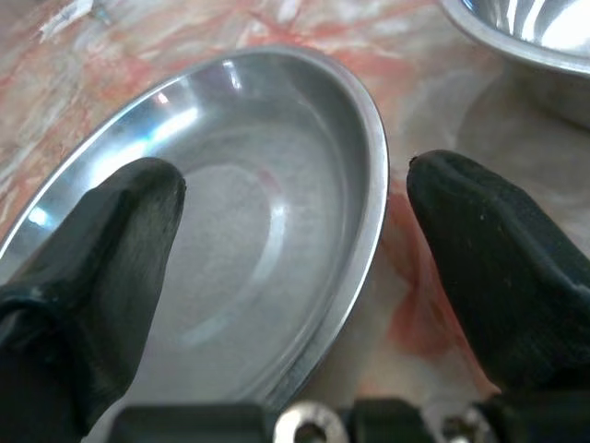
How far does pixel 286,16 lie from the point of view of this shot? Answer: roughly 0.238 meters
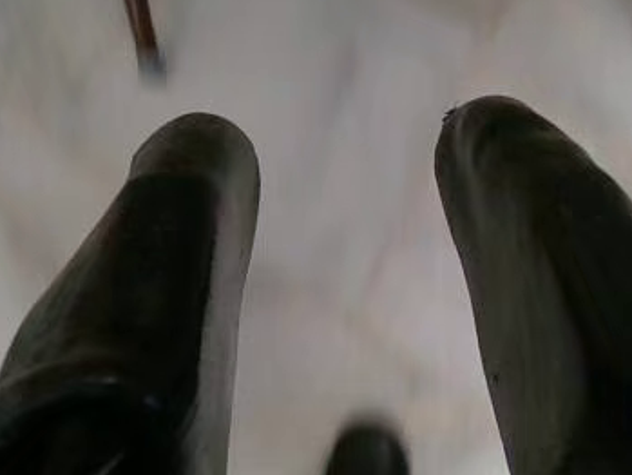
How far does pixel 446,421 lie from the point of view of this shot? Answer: roughly 0.608 meters
